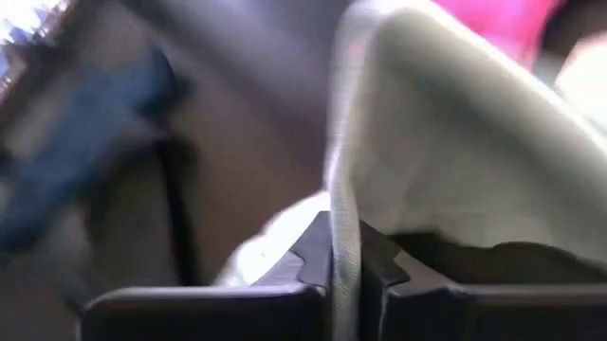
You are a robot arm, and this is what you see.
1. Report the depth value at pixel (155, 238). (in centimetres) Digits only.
23.3
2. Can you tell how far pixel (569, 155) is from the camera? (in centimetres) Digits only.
11.1
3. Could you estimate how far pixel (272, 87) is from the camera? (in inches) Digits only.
9.5
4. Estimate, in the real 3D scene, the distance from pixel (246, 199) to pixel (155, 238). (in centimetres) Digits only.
8.1
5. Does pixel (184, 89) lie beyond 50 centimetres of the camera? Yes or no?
no
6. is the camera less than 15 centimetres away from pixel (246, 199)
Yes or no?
no
